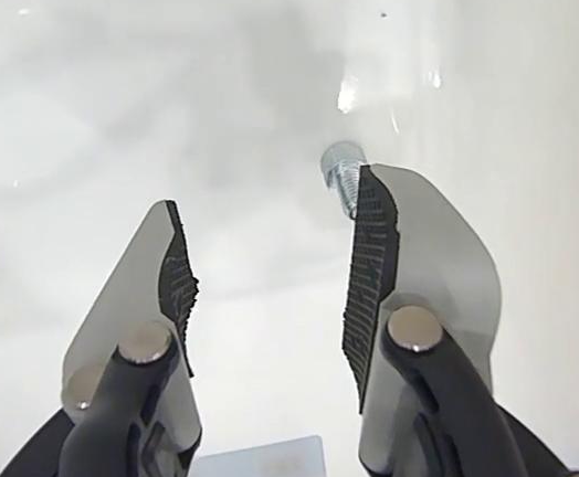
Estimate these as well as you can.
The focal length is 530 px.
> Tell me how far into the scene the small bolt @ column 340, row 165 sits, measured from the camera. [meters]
0.145
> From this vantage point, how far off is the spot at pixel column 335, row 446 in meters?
0.295
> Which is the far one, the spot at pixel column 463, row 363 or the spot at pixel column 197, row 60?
spot at pixel column 197, row 60
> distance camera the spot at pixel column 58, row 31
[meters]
0.111
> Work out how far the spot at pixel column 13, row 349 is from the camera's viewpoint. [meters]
0.197
